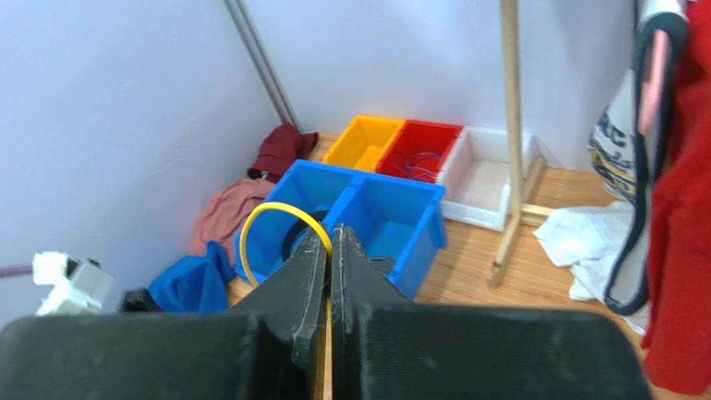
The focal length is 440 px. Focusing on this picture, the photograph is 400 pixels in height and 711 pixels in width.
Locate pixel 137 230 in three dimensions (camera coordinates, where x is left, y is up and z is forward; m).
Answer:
(0.424, -0.059, 0.825)

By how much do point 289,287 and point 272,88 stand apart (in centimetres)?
99.0

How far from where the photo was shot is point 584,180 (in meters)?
0.764

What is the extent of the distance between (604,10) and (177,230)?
0.833 m

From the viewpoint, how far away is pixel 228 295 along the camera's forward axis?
0.800 m

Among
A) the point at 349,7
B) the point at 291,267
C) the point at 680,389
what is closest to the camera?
the point at 291,267

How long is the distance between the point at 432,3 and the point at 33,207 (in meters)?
0.716

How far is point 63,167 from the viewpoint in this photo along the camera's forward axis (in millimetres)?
690

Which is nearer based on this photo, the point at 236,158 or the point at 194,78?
the point at 194,78

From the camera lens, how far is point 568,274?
66.1cm

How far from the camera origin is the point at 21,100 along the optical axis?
621 mm

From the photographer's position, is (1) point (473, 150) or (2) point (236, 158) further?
(2) point (236, 158)

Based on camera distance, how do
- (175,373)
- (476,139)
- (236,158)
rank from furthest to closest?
(236,158) > (476,139) > (175,373)

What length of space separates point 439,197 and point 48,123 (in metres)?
0.629

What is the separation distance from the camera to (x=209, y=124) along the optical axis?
35.86 inches

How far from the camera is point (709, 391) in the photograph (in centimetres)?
52.4

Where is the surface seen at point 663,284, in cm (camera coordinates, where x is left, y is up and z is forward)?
(-22.6, -6.2, 33.5)

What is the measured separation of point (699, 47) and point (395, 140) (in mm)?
613

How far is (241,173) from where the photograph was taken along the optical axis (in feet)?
3.336

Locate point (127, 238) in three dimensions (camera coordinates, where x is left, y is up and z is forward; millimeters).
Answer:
(437, -74, 813)

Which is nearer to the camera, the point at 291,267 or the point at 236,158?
the point at 291,267

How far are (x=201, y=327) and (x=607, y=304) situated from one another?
0.498m

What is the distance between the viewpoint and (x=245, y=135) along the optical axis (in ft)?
3.298
